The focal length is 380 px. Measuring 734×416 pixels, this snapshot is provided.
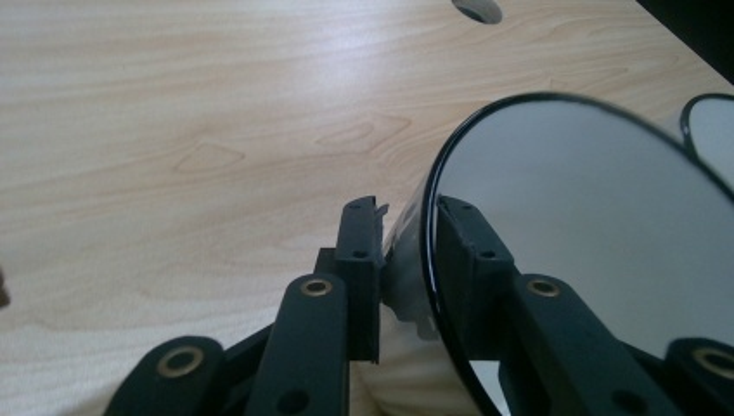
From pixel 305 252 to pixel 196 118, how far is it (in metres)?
0.088

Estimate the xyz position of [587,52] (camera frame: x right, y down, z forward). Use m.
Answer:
(0.196, -0.138, 0.332)

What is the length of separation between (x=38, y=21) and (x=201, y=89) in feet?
0.283

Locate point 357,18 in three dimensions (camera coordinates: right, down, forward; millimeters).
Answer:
(-8, -134, 264)

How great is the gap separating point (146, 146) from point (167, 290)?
7.0 cm

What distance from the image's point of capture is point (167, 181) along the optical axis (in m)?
0.164

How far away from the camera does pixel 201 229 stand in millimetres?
158

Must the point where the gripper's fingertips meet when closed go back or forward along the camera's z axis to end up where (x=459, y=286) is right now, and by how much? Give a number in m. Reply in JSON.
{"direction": "back", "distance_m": 0.032}

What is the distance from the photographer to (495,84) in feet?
0.883

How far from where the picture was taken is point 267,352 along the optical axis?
56 millimetres

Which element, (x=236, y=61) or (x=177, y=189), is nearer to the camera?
(x=177, y=189)

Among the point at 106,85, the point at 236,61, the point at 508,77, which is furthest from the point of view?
the point at 508,77

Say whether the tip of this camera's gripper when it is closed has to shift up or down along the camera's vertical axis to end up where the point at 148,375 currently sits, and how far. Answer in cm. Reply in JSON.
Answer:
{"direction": "down", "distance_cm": 1.7}

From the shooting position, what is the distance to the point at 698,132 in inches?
4.72

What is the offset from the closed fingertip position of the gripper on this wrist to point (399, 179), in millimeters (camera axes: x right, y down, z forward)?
(7, -22, 86)

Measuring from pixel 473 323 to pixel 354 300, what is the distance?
2.5cm

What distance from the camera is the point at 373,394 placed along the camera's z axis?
5.46 inches

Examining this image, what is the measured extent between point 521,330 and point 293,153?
0.148 metres

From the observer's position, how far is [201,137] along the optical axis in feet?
0.592

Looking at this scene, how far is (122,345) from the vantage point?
12.9 centimetres

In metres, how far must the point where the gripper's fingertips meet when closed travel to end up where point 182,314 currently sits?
0.089

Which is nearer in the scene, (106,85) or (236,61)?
(106,85)

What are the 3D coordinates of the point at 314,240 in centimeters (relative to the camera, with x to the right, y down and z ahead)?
(-2.4, 1.5, 16.9)

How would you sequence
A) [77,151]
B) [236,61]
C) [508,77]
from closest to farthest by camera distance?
[77,151] → [236,61] → [508,77]

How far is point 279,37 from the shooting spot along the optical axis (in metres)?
0.232

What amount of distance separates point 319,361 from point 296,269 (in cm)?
10.7
